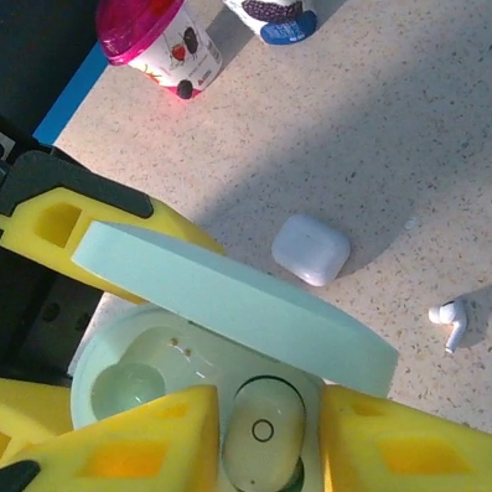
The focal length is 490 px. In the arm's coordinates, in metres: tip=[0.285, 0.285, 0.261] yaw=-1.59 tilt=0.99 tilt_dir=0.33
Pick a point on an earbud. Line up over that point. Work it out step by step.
Earbud: pixel (262, 433)
Where the gripper would land: (268, 409)
Offset right in the picture ≈ -0.001 m
Offset up in the picture ≈ -0.004 m
Picture right, in the arm's axes = (cos(yaw), sin(yaw)) = (cos(-1.59), sin(-1.59)) = (-0.019, -1.000)
Picture up, in the arm's axes = (-sin(yaw), cos(yaw)) = (1.000, -0.019)
Move = offset right · picture right + offset up · picture up = -0.001 · (-0.019, -1.000) + (-0.004) · (1.000, -0.019) = (-0.004, 0.001) m
Goal = tip + move = (0.285, 0.285) + (-0.004, 0.001) = (0.281, 0.286) m
Distance to move = √((-0.004)² + 0.001²) = 0.004 m
Already lined up (within 0.02 m)? 0.004 < 0.02, so yes
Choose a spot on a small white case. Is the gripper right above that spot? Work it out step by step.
Small white case: pixel (310, 249)
Where the gripper would land: (268, 409)
Offset right in the picture ≈ -0.080 m, after correcting for the viewing angle (in raw pixels, the point is right of the landing spot)
Offset up in the picture ≈ 0.131 m
Picture right, in the arm's axes = (cos(yaw), sin(yaw)) = (cos(-1.59), sin(-1.59)) = (-0.019, -1.000)
Picture up, in the arm's axes = (-sin(yaw), cos(yaw)) = (1.000, -0.019)
Move = offset right · picture right + offset up · picture up = -0.080 · (-0.019, -1.000) + 0.131 · (1.000, -0.019) = (0.133, 0.078) m
Goal = tip + move = (0.285, 0.285) + (0.133, 0.078) = (0.418, 0.363) m
Distance to move = √(0.133² + 0.078²) = 0.154 m
Lined up (within 0.02 m)? 0.154 ≥ 0.02, so no
